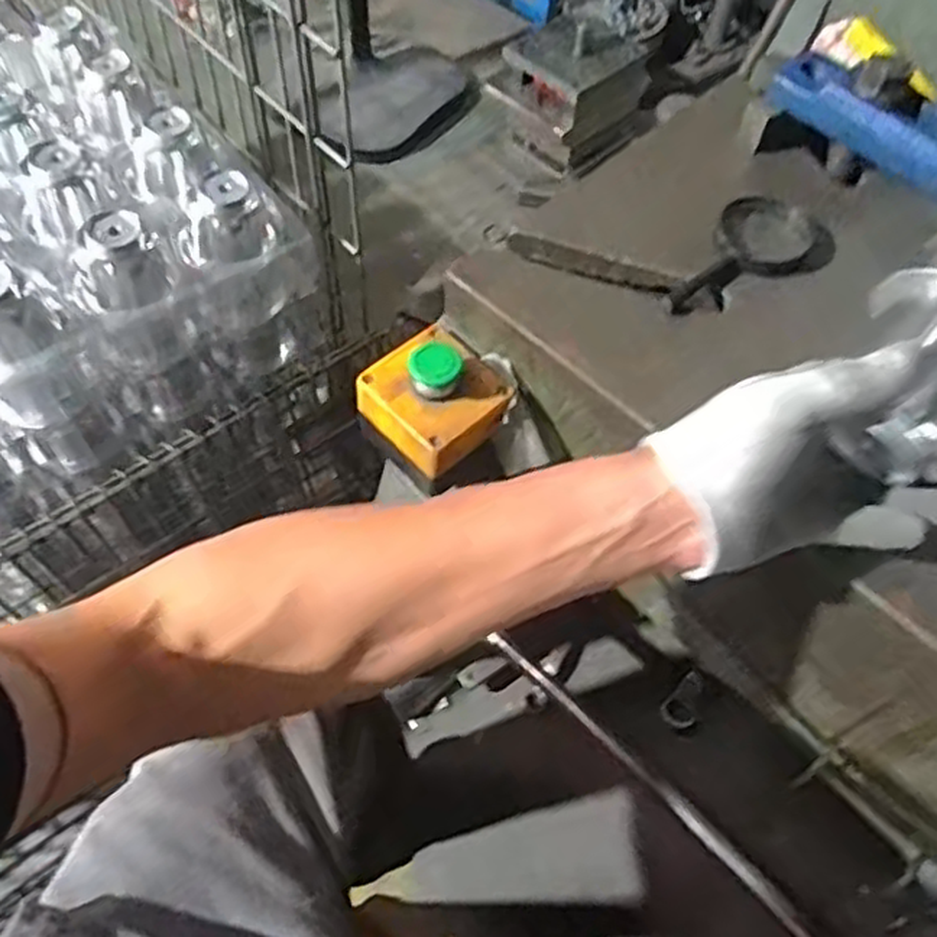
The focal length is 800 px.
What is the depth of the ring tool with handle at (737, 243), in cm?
53.6
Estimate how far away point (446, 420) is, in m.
0.495
